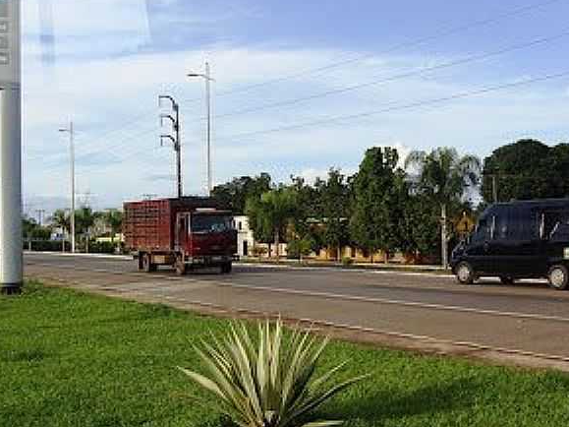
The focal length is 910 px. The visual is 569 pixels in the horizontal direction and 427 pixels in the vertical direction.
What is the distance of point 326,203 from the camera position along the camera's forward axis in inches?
2064

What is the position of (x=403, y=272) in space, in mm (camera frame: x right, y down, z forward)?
(4321, 2129, 33374)

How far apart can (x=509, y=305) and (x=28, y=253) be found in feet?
213

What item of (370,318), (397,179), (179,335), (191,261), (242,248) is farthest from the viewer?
(242,248)

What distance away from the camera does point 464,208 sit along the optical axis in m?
48.1

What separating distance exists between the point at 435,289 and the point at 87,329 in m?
11.2

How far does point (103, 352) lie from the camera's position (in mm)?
11032

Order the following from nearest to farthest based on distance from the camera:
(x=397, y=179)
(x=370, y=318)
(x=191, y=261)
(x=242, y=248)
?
(x=370, y=318) < (x=191, y=261) < (x=397, y=179) < (x=242, y=248)

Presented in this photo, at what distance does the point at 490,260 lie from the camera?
2399cm

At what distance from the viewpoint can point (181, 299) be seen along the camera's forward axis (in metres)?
21.3

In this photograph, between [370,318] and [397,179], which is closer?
[370,318]

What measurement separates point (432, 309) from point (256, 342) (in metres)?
7.95

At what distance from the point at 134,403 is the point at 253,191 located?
204 feet

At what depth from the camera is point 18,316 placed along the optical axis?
16.6 m

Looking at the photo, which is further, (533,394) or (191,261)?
(191,261)

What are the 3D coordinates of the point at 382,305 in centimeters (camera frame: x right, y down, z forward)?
(201, 188, 1879)

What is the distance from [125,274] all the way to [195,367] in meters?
25.4

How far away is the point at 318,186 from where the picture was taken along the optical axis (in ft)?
187

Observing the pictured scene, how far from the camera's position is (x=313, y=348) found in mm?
10370

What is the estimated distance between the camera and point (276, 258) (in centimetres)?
5213

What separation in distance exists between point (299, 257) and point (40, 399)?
4235 centimetres

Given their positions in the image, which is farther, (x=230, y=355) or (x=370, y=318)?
(x=370, y=318)

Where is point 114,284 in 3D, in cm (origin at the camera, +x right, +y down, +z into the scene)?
(-526, 220, 2801)
